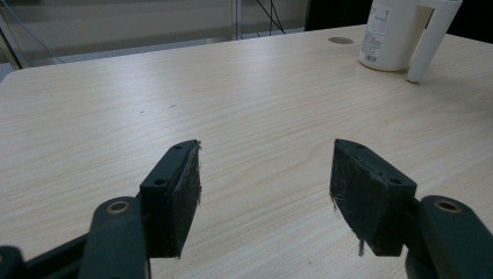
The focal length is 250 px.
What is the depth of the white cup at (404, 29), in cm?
31.3
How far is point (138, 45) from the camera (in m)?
1.359
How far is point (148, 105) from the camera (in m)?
0.278
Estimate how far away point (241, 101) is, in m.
0.287
